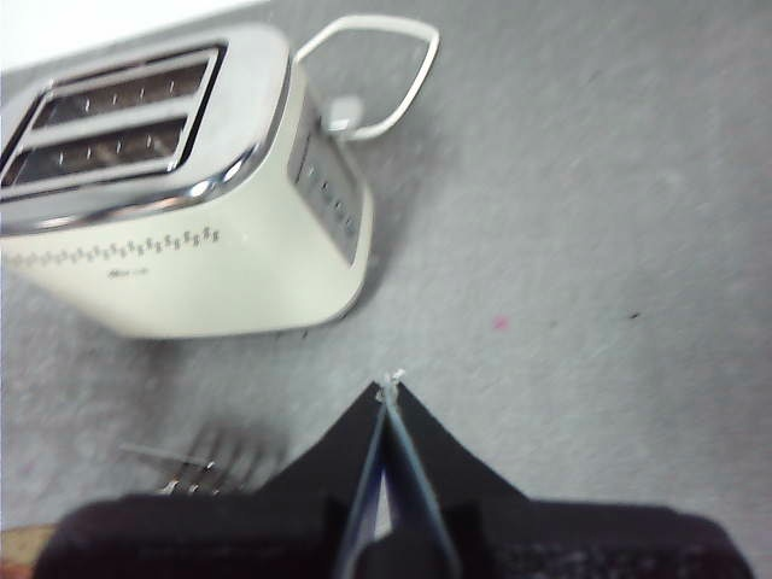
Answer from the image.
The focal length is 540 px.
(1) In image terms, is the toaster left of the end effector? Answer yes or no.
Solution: Yes
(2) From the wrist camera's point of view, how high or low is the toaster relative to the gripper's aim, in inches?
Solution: Up by 0.4 inches
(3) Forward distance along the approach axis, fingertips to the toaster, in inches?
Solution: 7.0 inches
